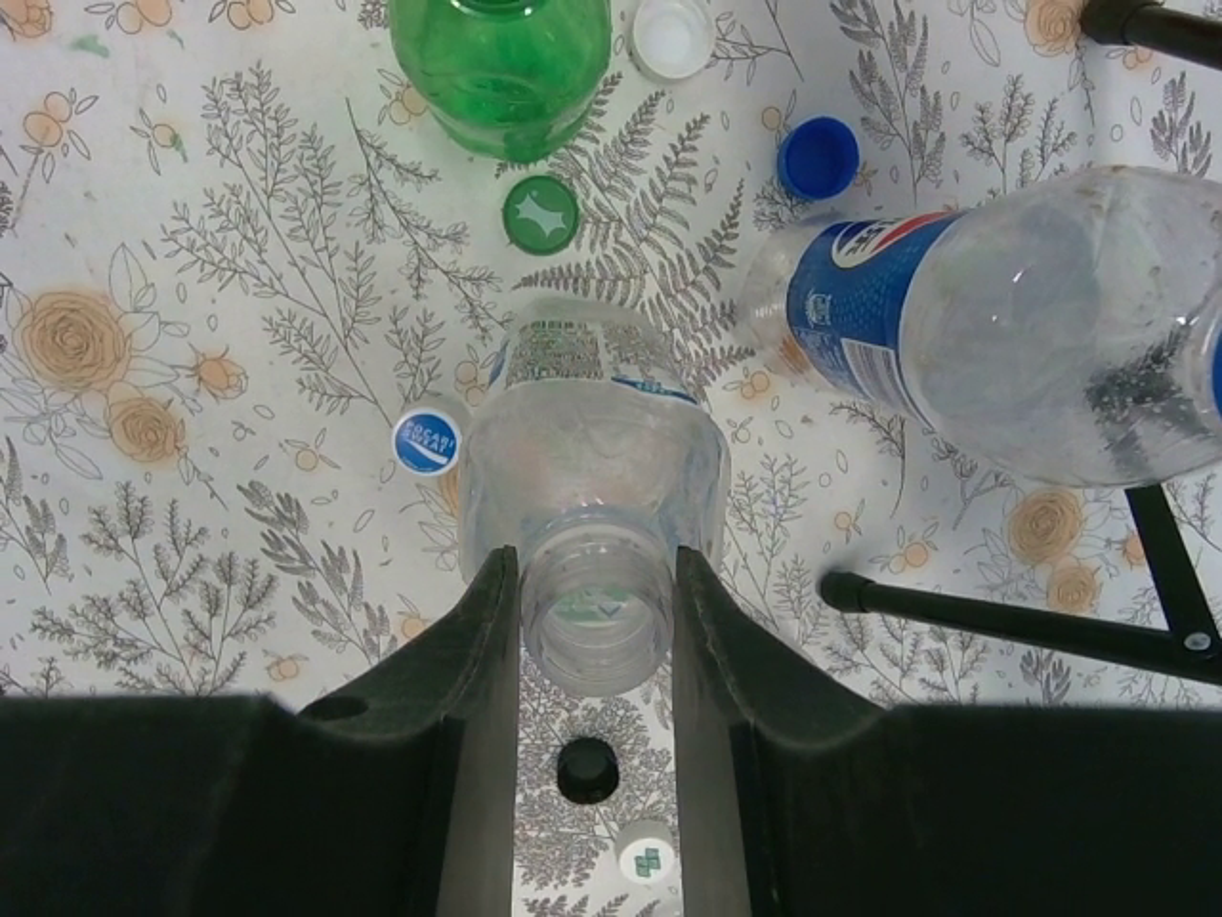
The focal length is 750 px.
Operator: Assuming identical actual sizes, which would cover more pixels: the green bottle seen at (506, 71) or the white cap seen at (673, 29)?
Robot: the green bottle
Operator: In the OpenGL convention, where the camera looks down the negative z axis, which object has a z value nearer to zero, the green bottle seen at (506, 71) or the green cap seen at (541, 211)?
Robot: the green bottle
